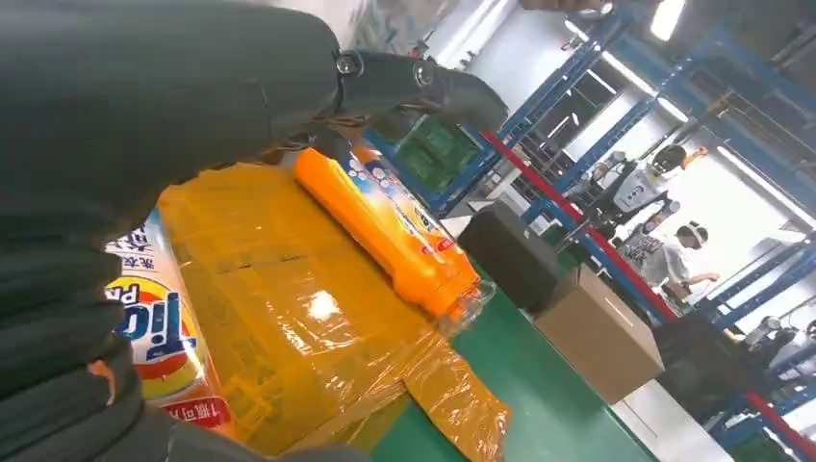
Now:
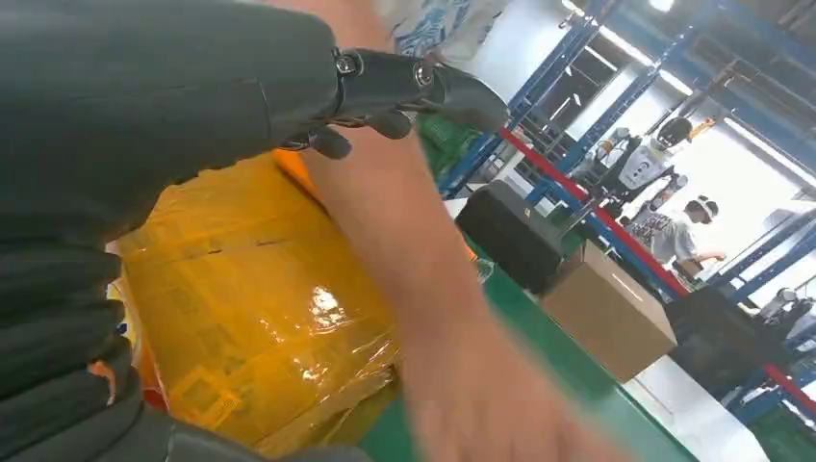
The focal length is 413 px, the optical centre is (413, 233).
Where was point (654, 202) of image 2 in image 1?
[647, 226]
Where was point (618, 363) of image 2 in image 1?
[607, 385]
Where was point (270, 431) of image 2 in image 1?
[298, 438]
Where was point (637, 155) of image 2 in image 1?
[632, 179]
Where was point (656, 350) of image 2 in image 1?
[644, 374]
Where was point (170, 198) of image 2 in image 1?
[205, 214]
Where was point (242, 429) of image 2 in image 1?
[274, 435]
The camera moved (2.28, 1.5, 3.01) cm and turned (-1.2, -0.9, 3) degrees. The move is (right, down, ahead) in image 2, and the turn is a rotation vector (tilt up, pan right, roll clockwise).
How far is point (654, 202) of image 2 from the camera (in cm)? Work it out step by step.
Match in image 1: (647, 226)
Lens distortion: small
Without the rotation = (647, 226) rotated by (1.2, 0.9, -3) degrees = (655, 205)
Shift in y = 205 - 202 = 3 px, too small to triangulate
Depth by eye ≈ 335.5 cm
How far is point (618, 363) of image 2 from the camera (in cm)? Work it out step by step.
Match in image 1: (607, 385)
Lens distortion: small
Without the rotation = (607, 385) rotated by (1.2, 0.9, -3) degrees = (621, 366)
Shift in x = 621 - 618 = 3 px, too small to triangulate
Depth by eye ≈ 76.5 cm
